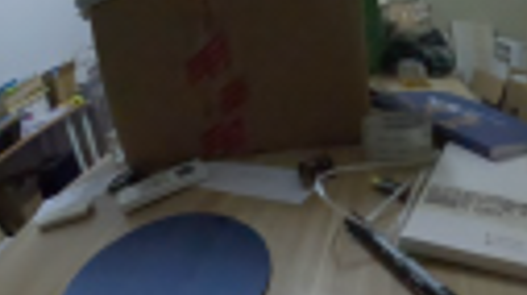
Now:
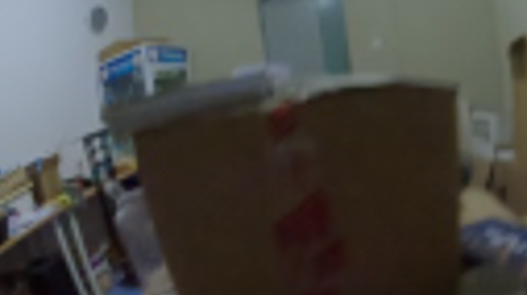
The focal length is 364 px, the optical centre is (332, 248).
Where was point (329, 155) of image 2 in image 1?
[232, 1]
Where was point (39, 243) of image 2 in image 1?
[51, 142]
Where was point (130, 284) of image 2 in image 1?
hidden
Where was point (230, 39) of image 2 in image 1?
out of view
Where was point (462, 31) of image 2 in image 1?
out of view
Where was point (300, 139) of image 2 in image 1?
out of view
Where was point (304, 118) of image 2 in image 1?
out of view
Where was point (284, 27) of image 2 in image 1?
out of view
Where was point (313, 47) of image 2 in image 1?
out of view
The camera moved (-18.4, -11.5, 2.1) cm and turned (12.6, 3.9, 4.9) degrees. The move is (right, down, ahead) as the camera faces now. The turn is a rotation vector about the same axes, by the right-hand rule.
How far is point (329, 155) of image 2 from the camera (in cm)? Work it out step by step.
In image 1: (232, 1)
Lens distortion: too large to triangulate
Estimated depth ≈ 42.1 cm
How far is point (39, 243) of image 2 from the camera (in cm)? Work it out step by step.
In image 1: (51, 142)
Lens distortion: too large to triangulate
Estimated depth ≈ 200.9 cm
